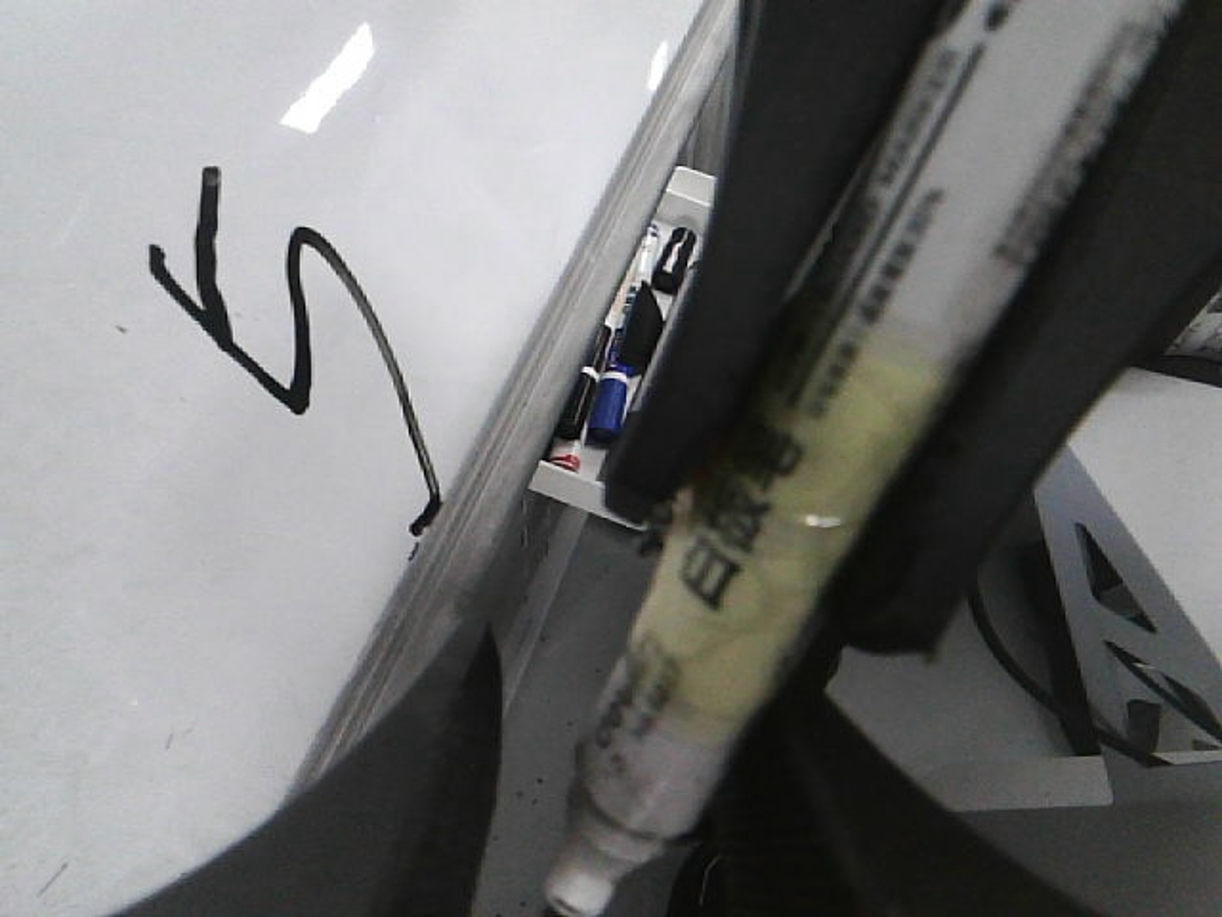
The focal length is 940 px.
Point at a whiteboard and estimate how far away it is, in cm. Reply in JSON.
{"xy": [214, 488], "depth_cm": 19.6}
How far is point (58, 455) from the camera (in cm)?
17.4
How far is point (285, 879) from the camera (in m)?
0.062
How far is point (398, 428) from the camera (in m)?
0.235
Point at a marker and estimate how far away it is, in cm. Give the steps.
Position in the image: (990, 142)
Endpoints: (755, 392), (894, 473)
Span in pixels = √((894 - 755)² + (473 - 392)²) = 161 px
Real span ≈ 1.4 cm
Distance from the camera = focal length · real span / span in pixels = 940 · 1.4 / 161 = 8.2 cm
